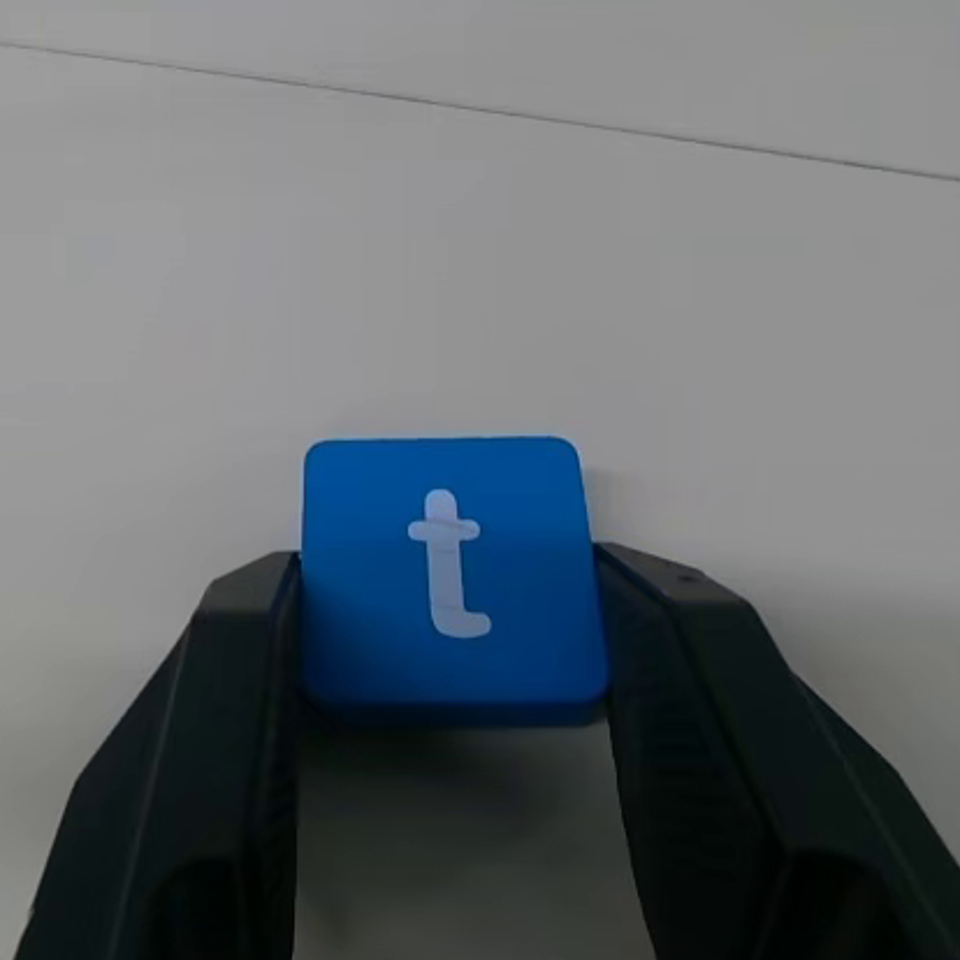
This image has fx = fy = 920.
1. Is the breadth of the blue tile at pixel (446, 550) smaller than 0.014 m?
no
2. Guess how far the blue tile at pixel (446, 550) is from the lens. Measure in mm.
94 mm
